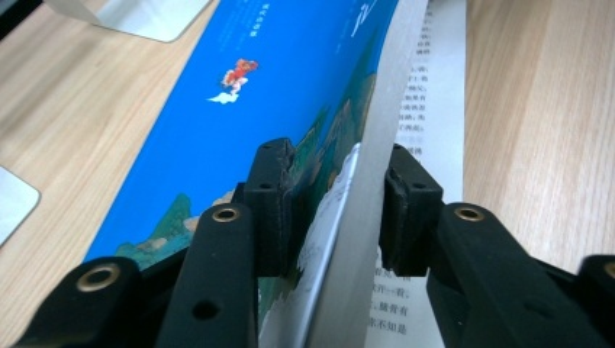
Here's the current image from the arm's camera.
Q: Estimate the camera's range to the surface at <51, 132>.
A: 25.6cm.
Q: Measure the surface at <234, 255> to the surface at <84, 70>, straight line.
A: 31.7cm.
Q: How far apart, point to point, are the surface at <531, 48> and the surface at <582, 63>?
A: 2.6cm.
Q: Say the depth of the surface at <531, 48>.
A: 18.6cm.
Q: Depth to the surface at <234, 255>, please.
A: 6.2cm.
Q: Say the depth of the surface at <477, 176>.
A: 15.7cm.
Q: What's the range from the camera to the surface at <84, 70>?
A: 28.9cm.
